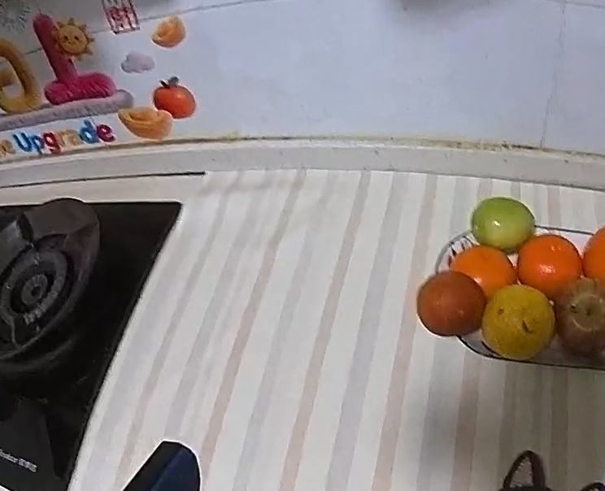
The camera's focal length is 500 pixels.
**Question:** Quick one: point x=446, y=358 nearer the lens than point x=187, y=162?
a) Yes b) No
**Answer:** a

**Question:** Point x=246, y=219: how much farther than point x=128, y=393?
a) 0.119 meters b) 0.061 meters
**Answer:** a

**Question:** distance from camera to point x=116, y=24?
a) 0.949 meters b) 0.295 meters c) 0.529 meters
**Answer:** c

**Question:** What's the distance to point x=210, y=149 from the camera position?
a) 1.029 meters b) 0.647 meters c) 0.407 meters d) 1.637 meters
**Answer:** b

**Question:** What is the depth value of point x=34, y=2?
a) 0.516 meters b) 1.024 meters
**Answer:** a

